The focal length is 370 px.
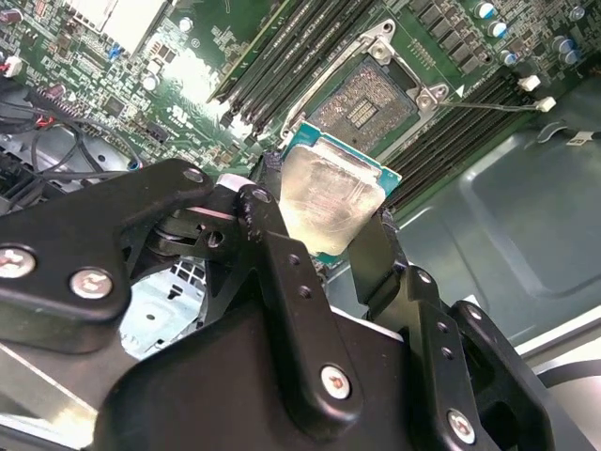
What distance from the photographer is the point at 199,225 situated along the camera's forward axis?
0.340ft

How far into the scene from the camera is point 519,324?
18.0cm

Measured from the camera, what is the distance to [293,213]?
150mm

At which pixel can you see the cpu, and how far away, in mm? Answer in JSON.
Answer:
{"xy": [329, 193], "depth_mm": 144}

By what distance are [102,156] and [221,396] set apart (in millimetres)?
289

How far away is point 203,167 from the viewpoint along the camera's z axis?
28.5 centimetres

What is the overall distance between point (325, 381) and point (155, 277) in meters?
0.208

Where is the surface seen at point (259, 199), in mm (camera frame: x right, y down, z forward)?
(-12, -7, 112)

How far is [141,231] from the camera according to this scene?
0.084 m

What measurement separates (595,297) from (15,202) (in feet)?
1.012

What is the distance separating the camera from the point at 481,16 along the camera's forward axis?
8.57 inches

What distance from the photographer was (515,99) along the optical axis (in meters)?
0.247

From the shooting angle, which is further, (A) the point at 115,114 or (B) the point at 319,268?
(B) the point at 319,268

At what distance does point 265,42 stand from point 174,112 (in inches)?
3.17

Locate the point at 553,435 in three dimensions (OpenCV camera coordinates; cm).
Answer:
(5.5, 4.6, 8.0)

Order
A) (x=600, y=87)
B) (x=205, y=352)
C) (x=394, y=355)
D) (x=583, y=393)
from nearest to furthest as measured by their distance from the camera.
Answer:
(x=205, y=352), (x=394, y=355), (x=600, y=87), (x=583, y=393)

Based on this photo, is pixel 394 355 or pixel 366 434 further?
pixel 394 355

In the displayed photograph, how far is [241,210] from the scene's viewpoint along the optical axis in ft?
0.348
